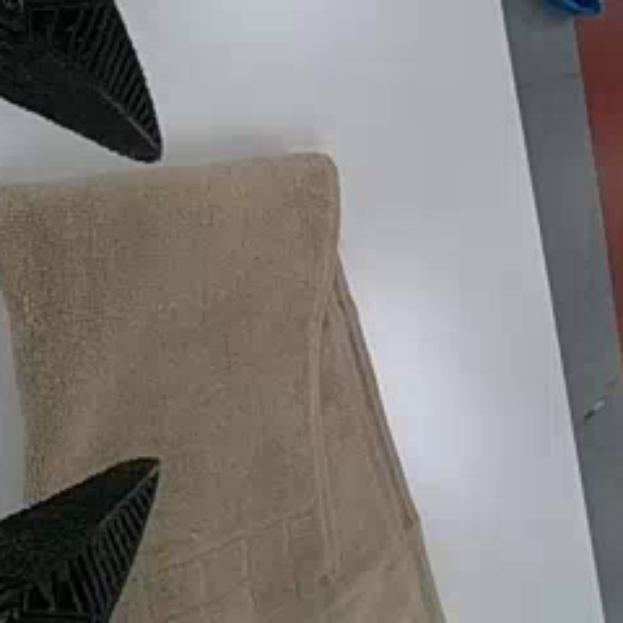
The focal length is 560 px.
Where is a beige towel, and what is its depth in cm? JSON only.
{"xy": [193, 364], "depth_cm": 30.2}
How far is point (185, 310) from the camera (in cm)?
29.3
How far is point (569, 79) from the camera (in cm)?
199.6
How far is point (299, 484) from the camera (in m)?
0.359
